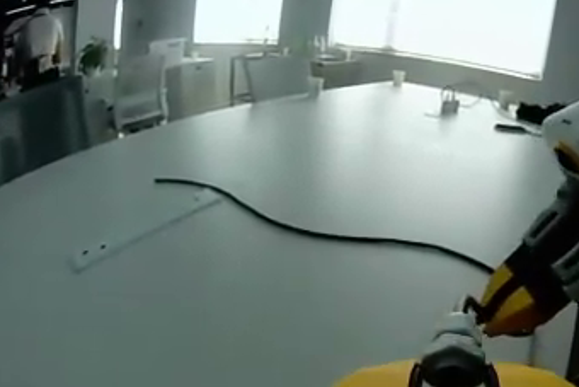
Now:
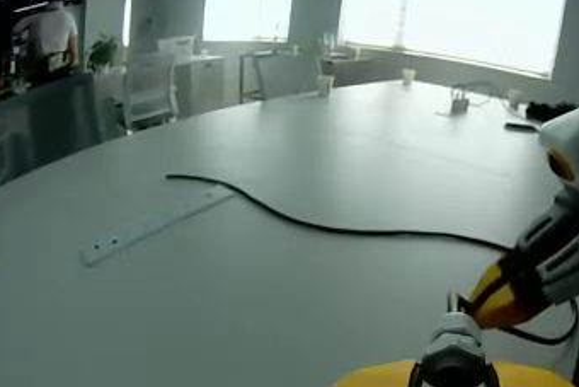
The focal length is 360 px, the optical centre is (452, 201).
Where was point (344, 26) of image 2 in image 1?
[335, 28]
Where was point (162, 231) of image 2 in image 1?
[151, 235]
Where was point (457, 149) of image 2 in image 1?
[447, 150]
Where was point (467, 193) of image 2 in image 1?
[458, 195]
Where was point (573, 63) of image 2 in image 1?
[563, 64]
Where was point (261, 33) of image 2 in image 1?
[252, 35]
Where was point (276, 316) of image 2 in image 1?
[266, 321]
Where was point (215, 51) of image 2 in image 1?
[205, 54]
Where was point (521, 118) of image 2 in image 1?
[512, 119]
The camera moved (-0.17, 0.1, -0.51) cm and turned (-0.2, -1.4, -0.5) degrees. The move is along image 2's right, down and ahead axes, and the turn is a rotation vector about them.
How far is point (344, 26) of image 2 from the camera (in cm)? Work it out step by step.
In image 1: (335, 28)
Lens distortion: too large to triangulate
Depth by eye ~ 286.0 cm
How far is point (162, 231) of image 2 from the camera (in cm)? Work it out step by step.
In image 1: (151, 235)
Lens distortion: too large to triangulate
Depth by eye ~ 41.0 cm
